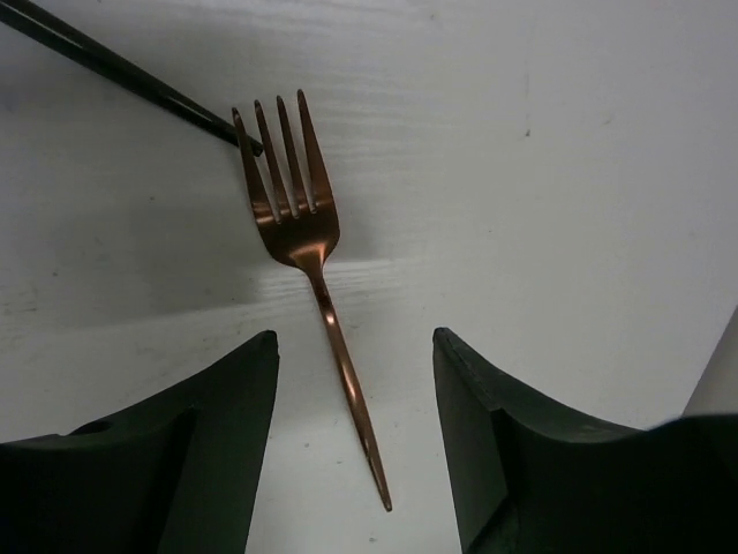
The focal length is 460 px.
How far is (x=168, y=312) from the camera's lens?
0.511 ft

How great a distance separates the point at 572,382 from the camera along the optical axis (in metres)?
0.256

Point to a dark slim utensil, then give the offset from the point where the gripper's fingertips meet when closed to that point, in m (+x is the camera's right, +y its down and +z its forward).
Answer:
(117, 68), offset (-0.061, -0.074, -0.032)

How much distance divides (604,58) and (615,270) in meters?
0.101

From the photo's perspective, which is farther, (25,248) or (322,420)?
(322,420)

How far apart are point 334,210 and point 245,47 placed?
5.6 centimetres

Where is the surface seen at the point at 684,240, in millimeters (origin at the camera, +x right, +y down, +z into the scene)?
(160, -20, 231)

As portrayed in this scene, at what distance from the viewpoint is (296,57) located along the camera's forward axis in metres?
0.133

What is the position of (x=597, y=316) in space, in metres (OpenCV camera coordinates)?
(0.118, 0.019, 0.236)

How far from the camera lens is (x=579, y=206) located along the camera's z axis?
19.6cm

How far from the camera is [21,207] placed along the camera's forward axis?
0.127 m

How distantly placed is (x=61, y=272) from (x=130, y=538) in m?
0.104

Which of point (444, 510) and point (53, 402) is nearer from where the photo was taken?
point (53, 402)

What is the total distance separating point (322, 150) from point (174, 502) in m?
0.110

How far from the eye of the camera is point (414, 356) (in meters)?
0.205

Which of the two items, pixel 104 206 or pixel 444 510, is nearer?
pixel 104 206

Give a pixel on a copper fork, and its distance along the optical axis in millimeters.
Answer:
[294,221], 153 millimeters

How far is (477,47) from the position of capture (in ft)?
0.490

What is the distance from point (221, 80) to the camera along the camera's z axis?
12.9 centimetres
